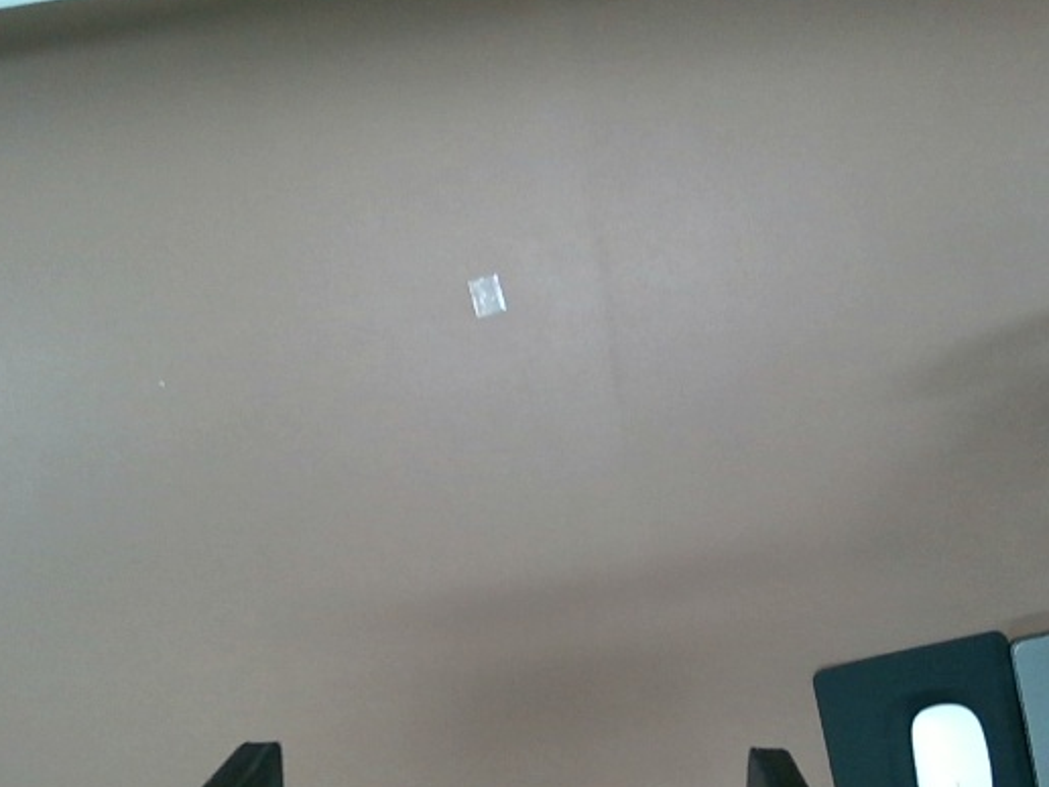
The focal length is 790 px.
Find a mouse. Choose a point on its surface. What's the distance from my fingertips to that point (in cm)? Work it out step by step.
Where the fingertips would meet: at (518, 764), depth ~ 16.4 cm
Mouse: at (952, 757), depth ~ 63.9 cm
Ahead = object depth - fingertip depth = 63.9 - 16.4 = 47.5 cm
Right of the fingertips ~ 32.5 cm
Down from the fingertips ~ 17.6 cm
Straight-line distance = sqrt(ahead**2 + right**2 + down**2) = sqrt(47.5**2 + 32.5**2 + 17.6**2) = 60.2 cm
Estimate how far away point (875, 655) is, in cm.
64.7
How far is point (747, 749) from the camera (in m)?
0.658
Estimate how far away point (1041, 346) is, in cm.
62.0
